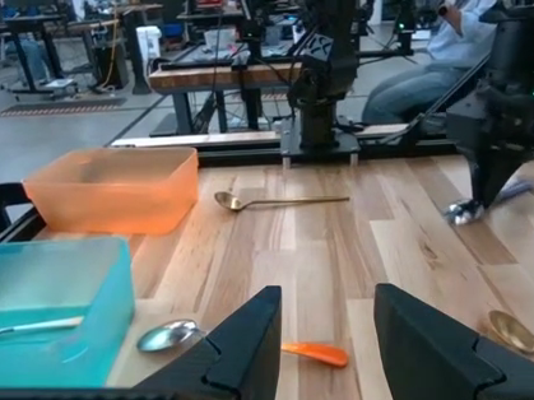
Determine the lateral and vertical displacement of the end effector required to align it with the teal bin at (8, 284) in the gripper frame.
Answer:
left by 274 mm, down by 117 mm
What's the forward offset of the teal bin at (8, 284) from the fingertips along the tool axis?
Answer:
about 238 mm
